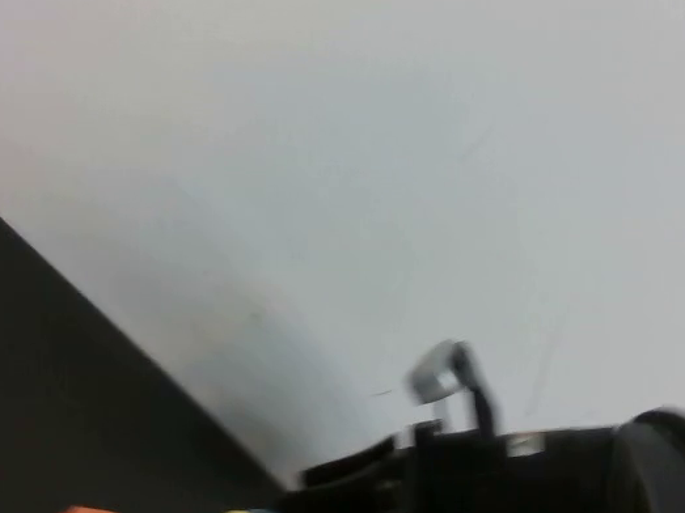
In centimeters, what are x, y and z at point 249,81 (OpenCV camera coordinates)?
(-7.1, -13.4, 61.8)

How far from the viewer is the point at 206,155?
2.115 ft

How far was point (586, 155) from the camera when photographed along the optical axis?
643mm

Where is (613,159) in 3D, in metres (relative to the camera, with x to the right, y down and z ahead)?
(0.220, -0.079, 0.642)

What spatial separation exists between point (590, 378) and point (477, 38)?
0.345 meters

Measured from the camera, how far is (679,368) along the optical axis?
0.741m

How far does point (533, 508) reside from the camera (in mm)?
454

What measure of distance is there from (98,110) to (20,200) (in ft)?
0.339

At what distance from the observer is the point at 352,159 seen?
64.7 cm

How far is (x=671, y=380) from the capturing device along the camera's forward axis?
74.8 centimetres

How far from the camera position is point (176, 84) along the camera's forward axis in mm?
618

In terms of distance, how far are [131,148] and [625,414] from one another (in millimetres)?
519

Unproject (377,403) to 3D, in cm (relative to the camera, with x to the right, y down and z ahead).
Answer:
(3.4, 14.4, 77.1)

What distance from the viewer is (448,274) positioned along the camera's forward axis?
698mm

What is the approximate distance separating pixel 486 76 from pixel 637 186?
0.523 ft

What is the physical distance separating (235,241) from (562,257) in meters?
0.283

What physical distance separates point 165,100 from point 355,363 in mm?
292

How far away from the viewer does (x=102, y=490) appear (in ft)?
1.887
